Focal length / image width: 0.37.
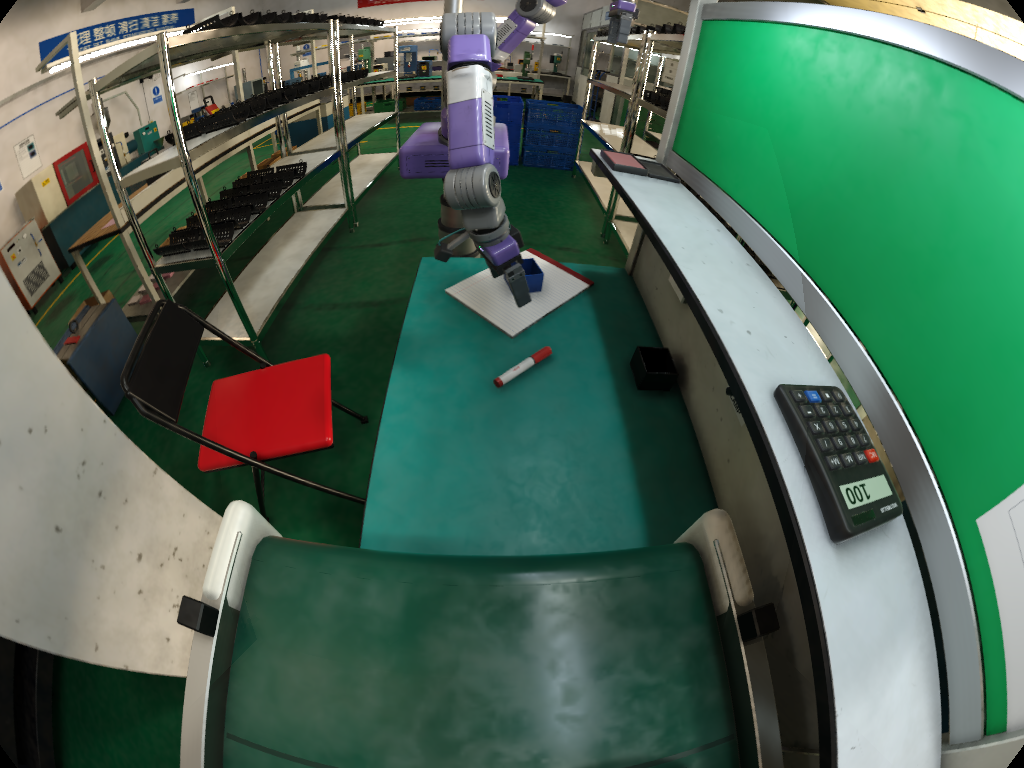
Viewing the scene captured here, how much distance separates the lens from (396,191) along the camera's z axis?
9.765 ft

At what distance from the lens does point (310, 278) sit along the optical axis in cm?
206.5

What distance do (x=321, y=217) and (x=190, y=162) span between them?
149.6 centimetres

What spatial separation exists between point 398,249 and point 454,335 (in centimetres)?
186.0

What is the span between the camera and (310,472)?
1.282 m

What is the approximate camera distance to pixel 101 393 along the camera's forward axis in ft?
3.838

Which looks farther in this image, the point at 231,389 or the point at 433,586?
the point at 231,389

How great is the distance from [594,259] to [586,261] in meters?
0.073

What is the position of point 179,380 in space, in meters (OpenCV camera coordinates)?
(-0.846, -0.009, 0.699)

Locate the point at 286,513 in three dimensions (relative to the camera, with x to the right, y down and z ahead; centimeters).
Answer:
(-82.9, 47.6, 116.2)

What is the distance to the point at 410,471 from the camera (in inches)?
21.64

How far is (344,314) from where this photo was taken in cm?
186.2

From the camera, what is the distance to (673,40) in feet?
3.904

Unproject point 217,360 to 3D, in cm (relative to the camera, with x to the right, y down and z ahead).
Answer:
(-157.4, -12.6, 159.0)

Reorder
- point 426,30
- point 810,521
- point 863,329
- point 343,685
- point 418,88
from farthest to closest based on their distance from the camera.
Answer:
point 418,88
point 426,30
point 863,329
point 343,685
point 810,521

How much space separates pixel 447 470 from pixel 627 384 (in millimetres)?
371

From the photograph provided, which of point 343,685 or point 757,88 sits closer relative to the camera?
point 343,685

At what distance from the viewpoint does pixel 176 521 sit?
0.680 meters

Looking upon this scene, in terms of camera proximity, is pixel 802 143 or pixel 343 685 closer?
pixel 343 685

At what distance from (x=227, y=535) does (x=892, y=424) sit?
676mm

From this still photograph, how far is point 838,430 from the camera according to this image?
0.233m

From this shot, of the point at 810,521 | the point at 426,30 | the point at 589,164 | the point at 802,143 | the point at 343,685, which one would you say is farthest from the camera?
the point at 426,30

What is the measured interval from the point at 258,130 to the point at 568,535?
3.533m
